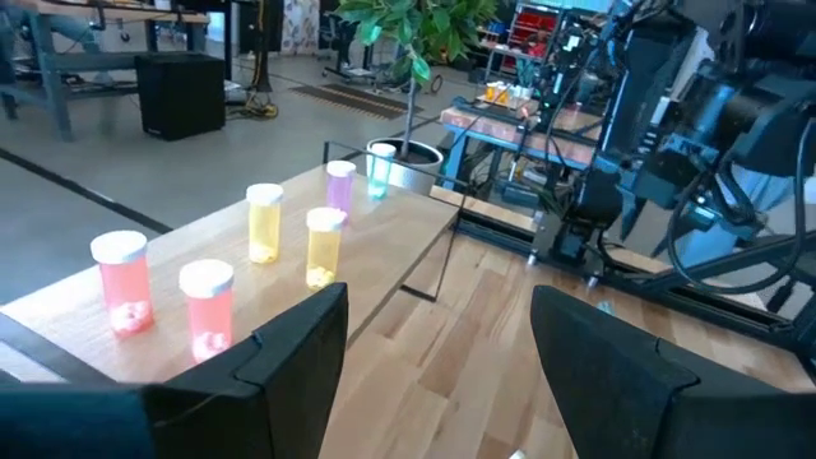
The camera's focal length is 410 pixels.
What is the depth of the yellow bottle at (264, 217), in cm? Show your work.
True span: about 6.7 cm
Endpoints: (264, 184), (264, 263)
Span in pixels = 263 - 184 = 79 px
Distance = focal length * true span / span in pixels = 410 * 6.7 / 79 = 34.8 cm
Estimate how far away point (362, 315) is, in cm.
31.0
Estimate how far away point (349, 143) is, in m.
3.747
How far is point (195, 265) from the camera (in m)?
0.229
